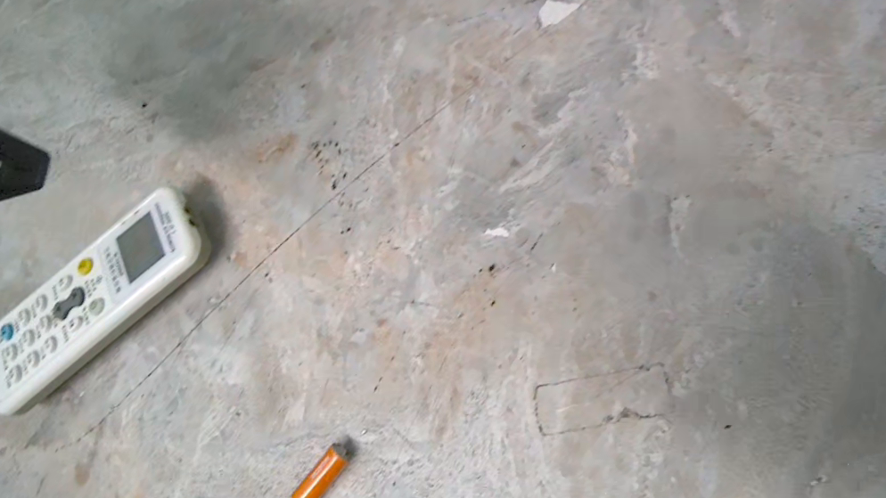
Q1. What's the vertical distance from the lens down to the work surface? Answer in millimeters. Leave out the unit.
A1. 250

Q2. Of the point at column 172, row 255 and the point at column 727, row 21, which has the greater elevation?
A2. point at column 172, row 255

